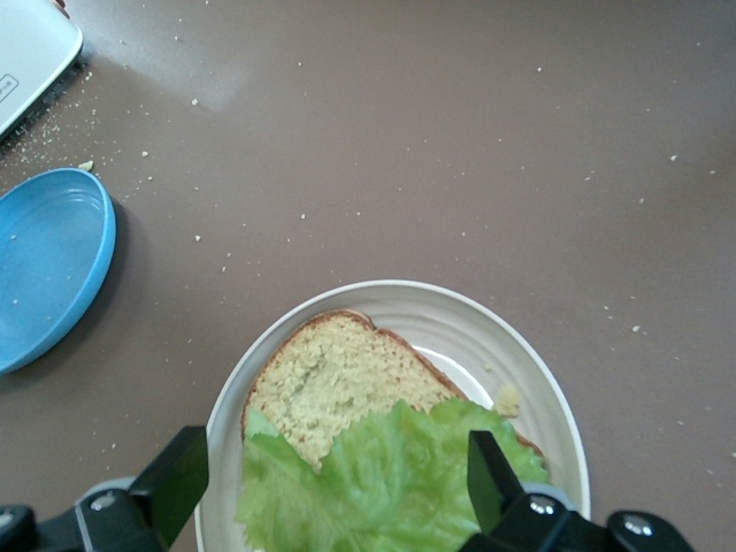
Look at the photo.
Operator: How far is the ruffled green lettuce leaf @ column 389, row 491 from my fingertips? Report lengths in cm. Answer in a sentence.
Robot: Distance is 5.7 cm.
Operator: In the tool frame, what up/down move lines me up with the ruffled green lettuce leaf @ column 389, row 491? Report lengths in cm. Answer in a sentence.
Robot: The gripper should go 4.2 cm down.
